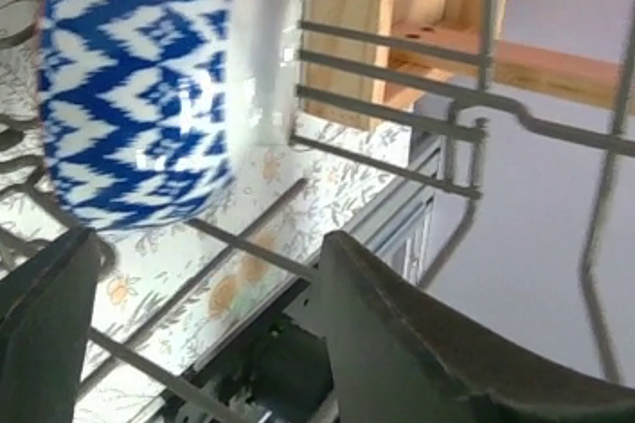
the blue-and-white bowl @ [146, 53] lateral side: left
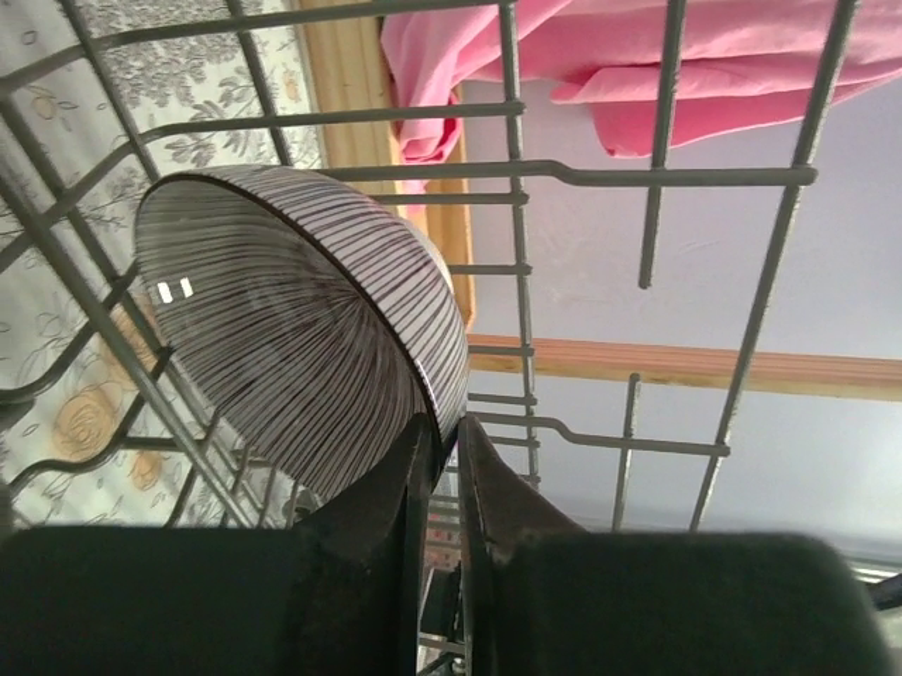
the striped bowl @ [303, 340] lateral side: left
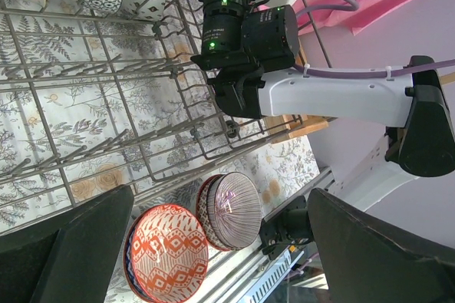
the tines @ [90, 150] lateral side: left
